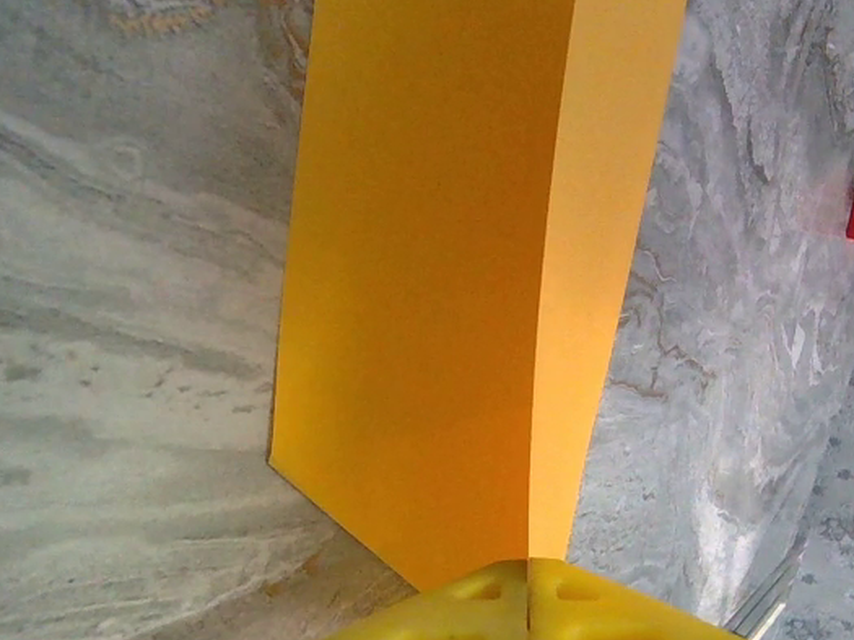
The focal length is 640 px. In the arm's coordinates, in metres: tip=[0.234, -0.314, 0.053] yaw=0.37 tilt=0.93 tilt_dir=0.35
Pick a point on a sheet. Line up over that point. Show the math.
Sheet: at (459, 258)
Where the gripper would land: (349, 493)
Offset right in the picture ≈ 0.002 m
Offset up in the picture ≈ 0.049 m
Picture right, in the arm's axes = (cos(yaw), sin(yaw)) = (cos(0.37), sin(0.37)) = (0.932, 0.362)
Picture up, in the arm's axes = (-sin(yaw), cos(yaw)) = (-0.362, 0.932)
Move = offset right · picture right + offset up · picture up = 0.002 · (0.932, 0.362) + 0.049 · (-0.362, 0.932) = (-0.016, 0.046) m
New position = tip + move = (0.234, -0.314) + (-0.016, 0.046) = (0.218, -0.268) m
Length of the move = √((-0.016)² + 0.046²) = 0.049 m
Lined up to begin with (within 0.02 m)? 0.049 ≥ 0.02, so no
